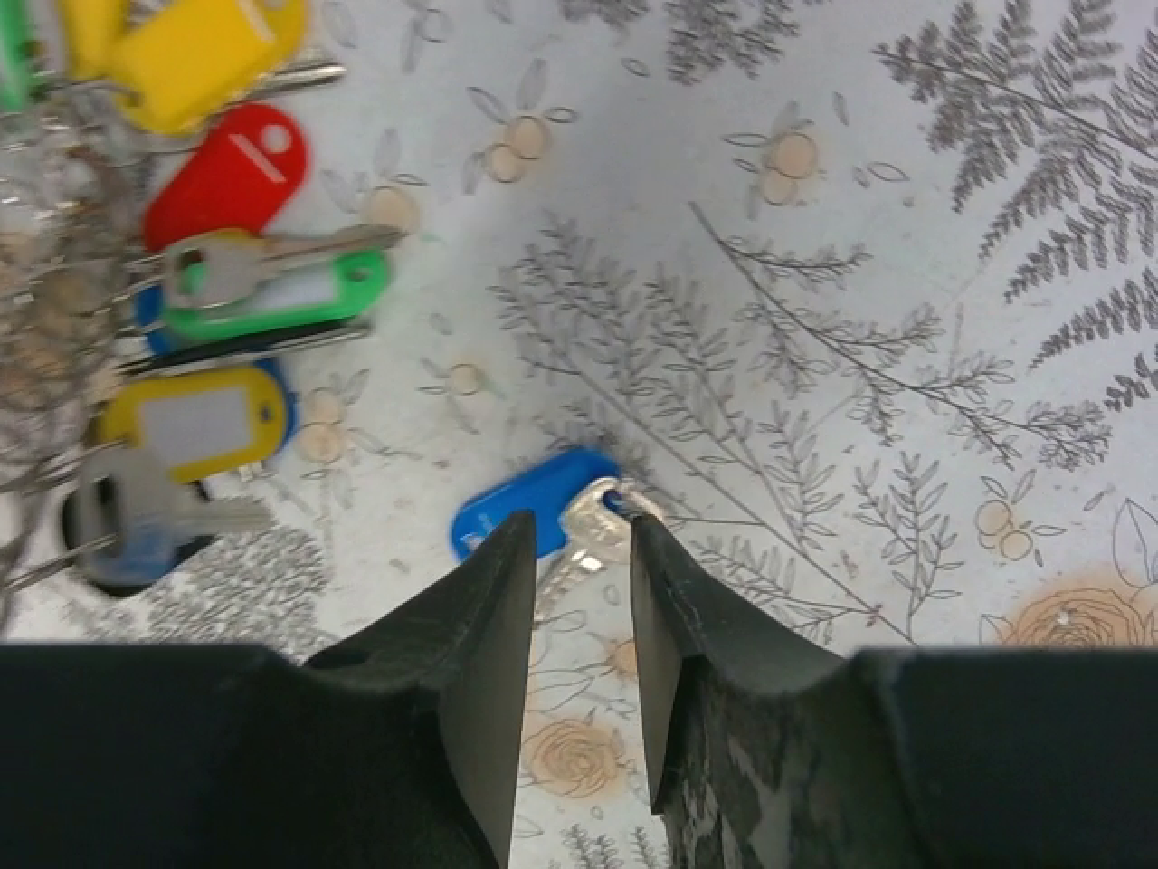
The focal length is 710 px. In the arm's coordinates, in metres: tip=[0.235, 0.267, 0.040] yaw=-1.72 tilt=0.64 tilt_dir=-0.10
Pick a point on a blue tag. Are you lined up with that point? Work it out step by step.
Blue tag: pixel (549, 487)
Where the gripper would land if lowered straight down: (587, 489)
Error right in the image ~ -0.009 m
Error up in the image ~ 0.001 m
Image right, in the arm's axes = (cos(yaw), sin(yaw)) = (cos(-1.72), sin(-1.72)) = (-0.149, -0.989)
Image up, in the arm's axes = (-sin(yaw), cos(yaw)) = (0.989, -0.149)
Move = error right * image right + error up * image up = -0.009 * (-0.149, -0.989) + 0.001 * (0.989, -0.149) = (0.002, 0.009) m
Target = tip + move = (0.235, 0.267) + (0.002, 0.009) = (0.237, 0.276) m
Length of the move = sqrt(0.002**2 + 0.009**2) = 0.009 m
Lined up (within 0.02 m)? 0.009 < 0.02, so yes
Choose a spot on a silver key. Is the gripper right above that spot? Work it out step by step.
Silver key: pixel (239, 263)
Where the gripper would land if lowered straight down: (587, 489)
Error right in the image ~ -0.080 m
Error up in the image ~ 0.056 m
Image right, in the arm's axes = (cos(yaw), sin(yaw)) = (cos(-1.72), sin(-1.72)) = (-0.149, -0.989)
Image up, in the arm's axes = (-sin(yaw), cos(yaw)) = (0.989, -0.149)
Move = error right * image right + error up * image up = -0.080 * (-0.149, -0.989) + 0.056 * (0.989, -0.149) = (0.067, 0.071) m
Target = tip + move = (0.235, 0.267) + (0.067, 0.071) = (0.302, 0.338) m
Length of the move = sqrt(0.067**2 + 0.071**2) = 0.098 m
Lined up (within 0.02 m)? 0.098 >= 0.02, so no
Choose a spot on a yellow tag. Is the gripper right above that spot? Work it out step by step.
Yellow tag: pixel (210, 424)
Where the gripper would land if lowered straight down: (587, 489)
Error right in the image ~ -0.082 m
Error up in the image ~ 0.021 m
Image right, in the arm's axes = (cos(yaw), sin(yaw)) = (cos(-1.72), sin(-1.72)) = (-0.149, -0.989)
Image up, in the arm's axes = (-sin(yaw), cos(yaw)) = (0.989, -0.149)
Move = error right * image right + error up * image up = -0.082 * (-0.149, -0.989) + 0.021 * (0.989, -0.149) = (0.033, 0.078) m
Target = tip + move = (0.235, 0.267) + (0.033, 0.078) = (0.268, 0.345) m
Length of the move = sqrt(0.033**2 + 0.078**2) = 0.085 m
Lined up (within 0.02 m)? 0.085 >= 0.02, so no
